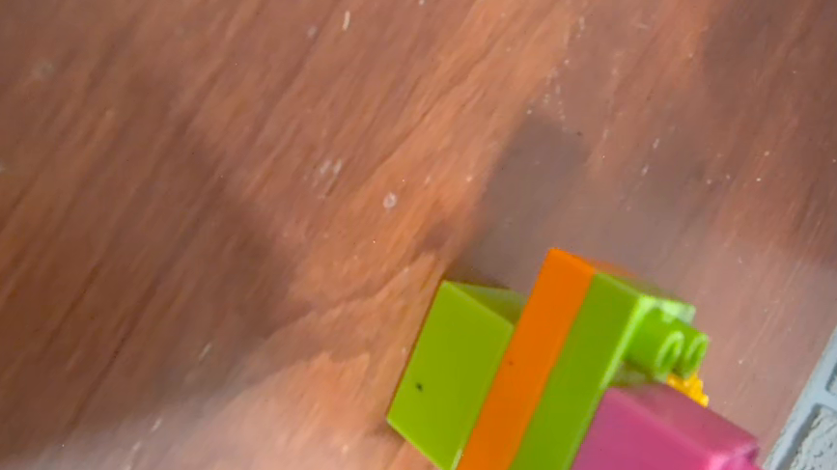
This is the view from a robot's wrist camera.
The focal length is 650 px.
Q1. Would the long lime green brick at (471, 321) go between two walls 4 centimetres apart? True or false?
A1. true

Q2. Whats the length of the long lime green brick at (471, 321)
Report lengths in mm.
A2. approx. 34 millimetres

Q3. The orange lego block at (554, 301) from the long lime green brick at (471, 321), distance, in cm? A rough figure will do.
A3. approx. 2 centimetres

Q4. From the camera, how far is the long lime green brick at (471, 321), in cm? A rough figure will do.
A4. approx. 13 centimetres

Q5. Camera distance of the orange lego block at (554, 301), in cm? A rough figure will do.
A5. approx. 12 centimetres

